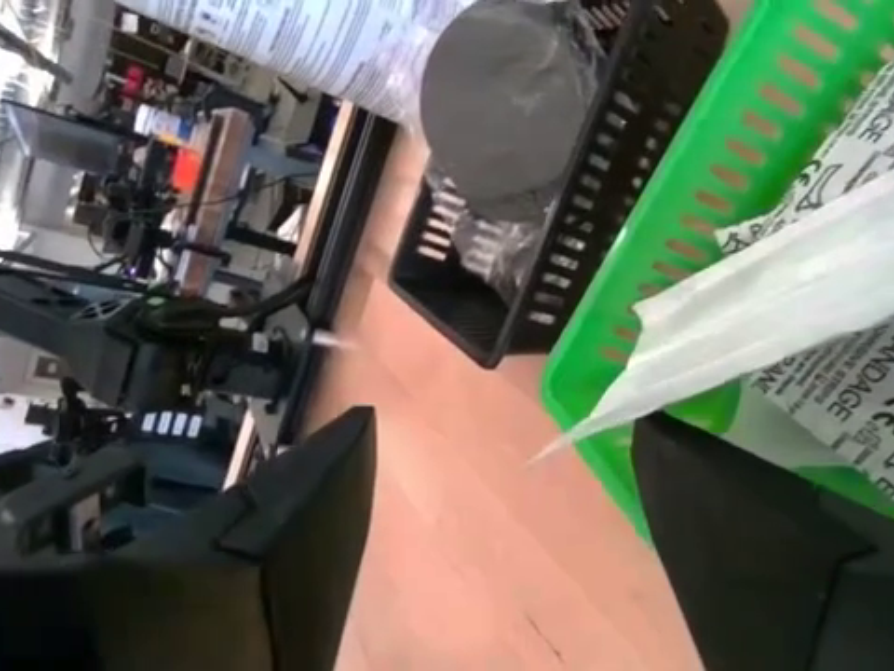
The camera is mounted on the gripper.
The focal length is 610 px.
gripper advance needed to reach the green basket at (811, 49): 6.8 cm
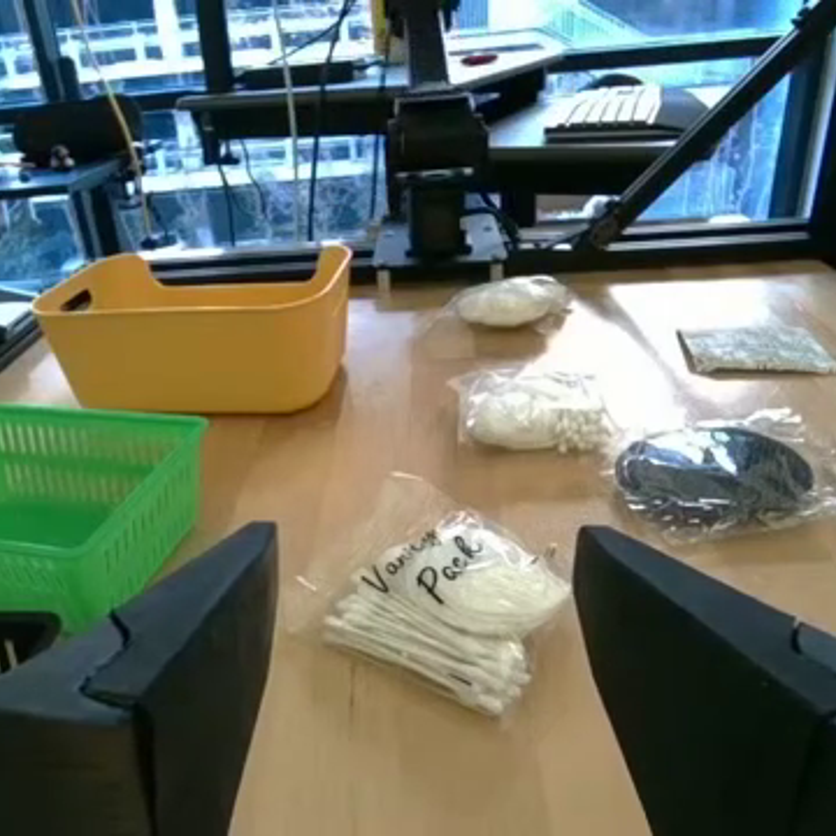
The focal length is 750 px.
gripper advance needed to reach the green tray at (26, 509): 27.8 cm
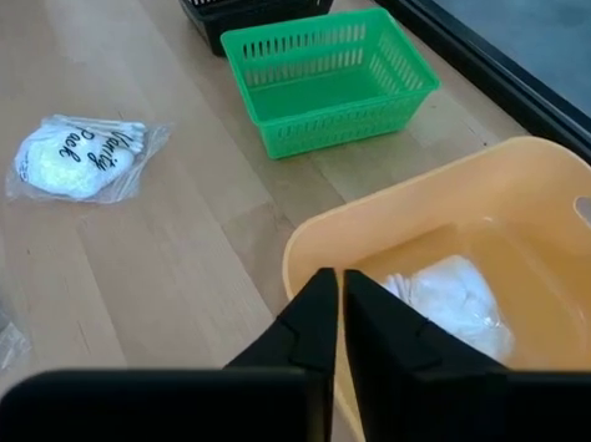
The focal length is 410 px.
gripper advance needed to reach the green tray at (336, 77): 32.5 cm
